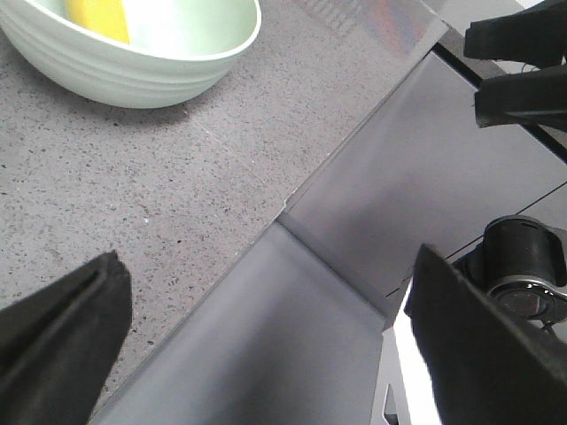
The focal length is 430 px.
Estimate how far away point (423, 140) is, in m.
1.022
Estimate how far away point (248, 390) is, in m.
1.104
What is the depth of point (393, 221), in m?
1.204
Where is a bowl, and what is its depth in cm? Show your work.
Position in the image: (134, 61)
Edges: (21, 54), (239, 54)
Size in pixels = 239 − 21 = 218 px
Physical size ≈ 13.9 cm
Depth = focal length × physical size ÷ size in pixels = 430 × 13.9 ÷ 218 = 27.4 cm
